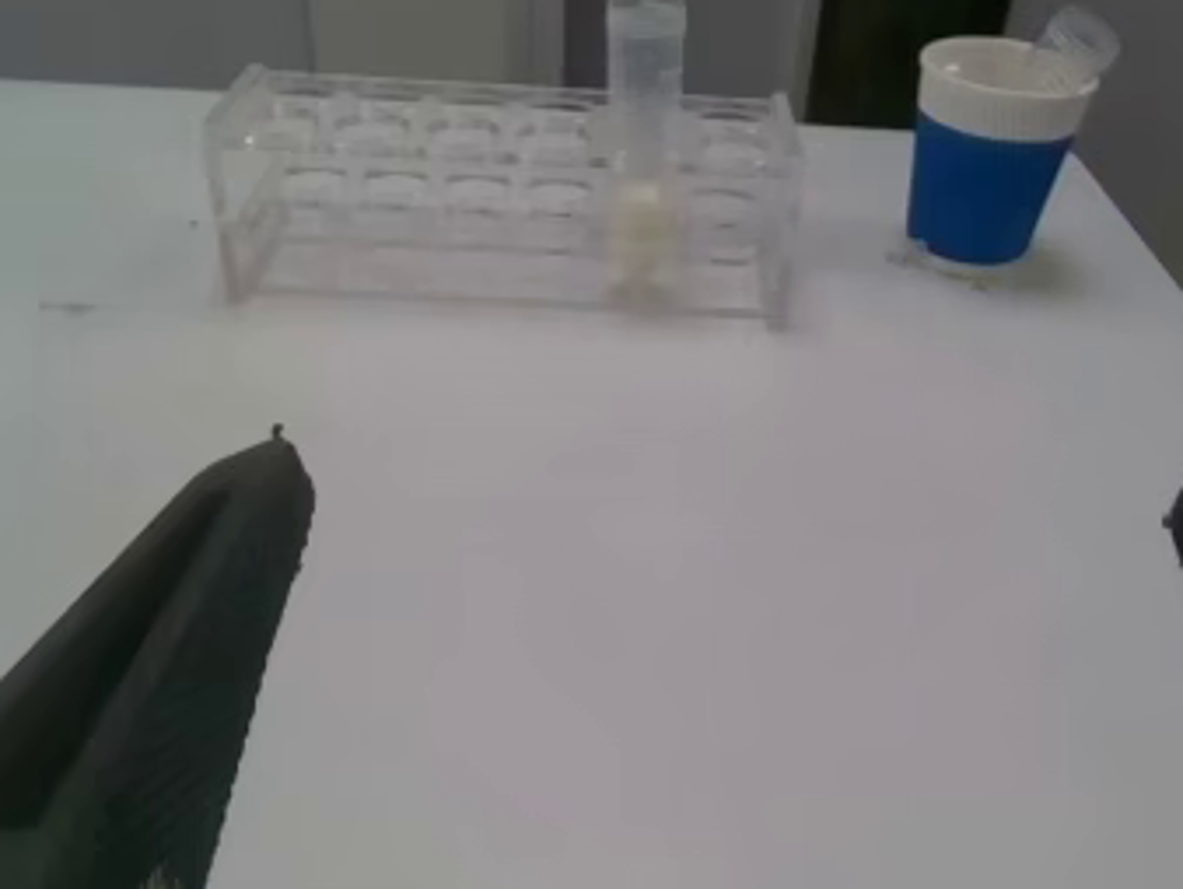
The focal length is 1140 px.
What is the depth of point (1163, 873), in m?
0.291
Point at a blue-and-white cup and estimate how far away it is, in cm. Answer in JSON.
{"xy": [1009, 89], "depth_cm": 51.4}
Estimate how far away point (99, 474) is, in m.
0.387
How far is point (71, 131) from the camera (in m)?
0.606
